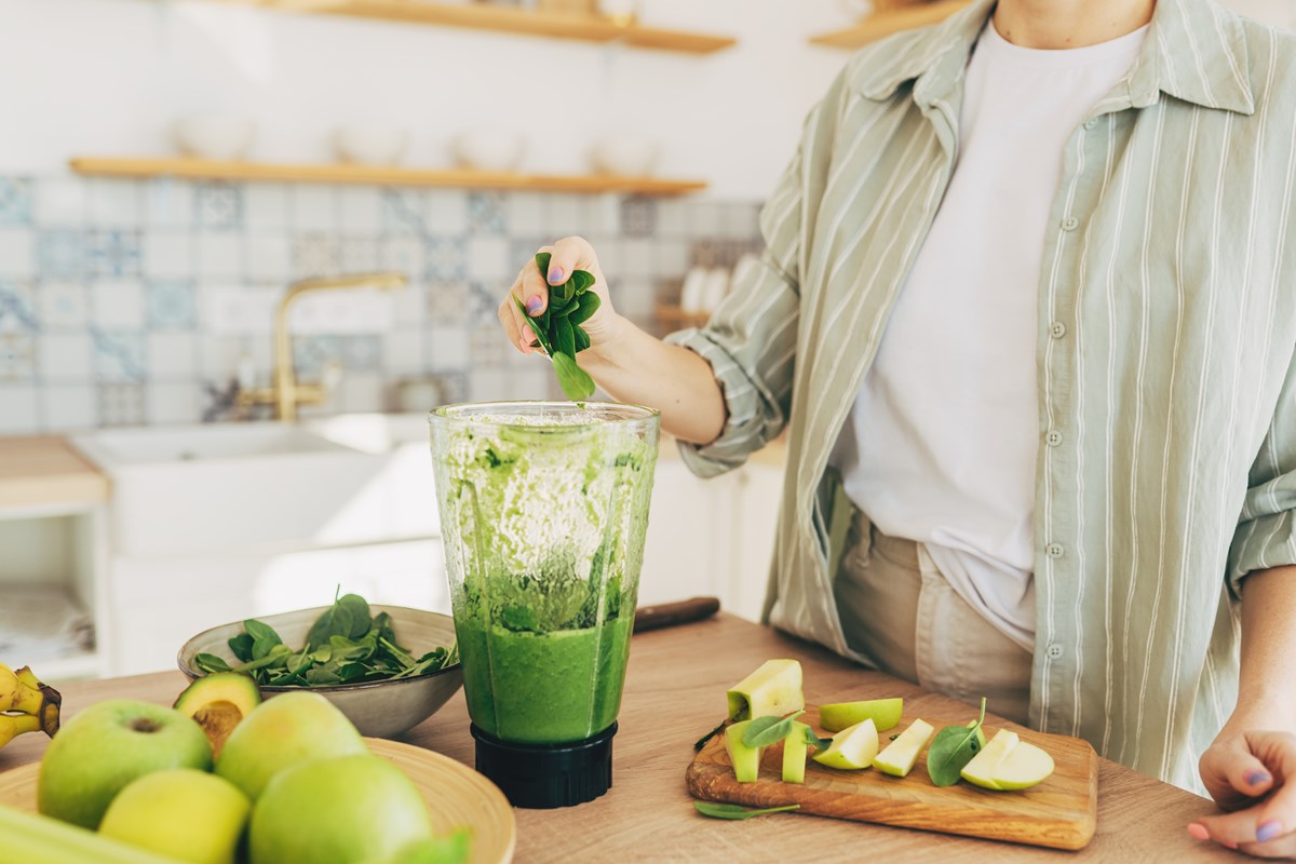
Guess how far the green apple at (112,757) is from the lens. Answer in inches.
about 36.8 inches
Checking: how far is the sliced green apple wedge at (1010,766) from the gray ceramic bowl at (367,696)? Answer in inches.
about 15.7 inches
Find the true width of the sliced green apple wedge at (1010,766). Answer in inches.
about 1.5 inches
In this picture, how far from the camera is the sliced green apple wedge at (1010,766)? Answer in inches.
about 43.8 inches
From the image, estimate how long the green apple at (112,757) really is. Answer in inches.
about 3.5 inches
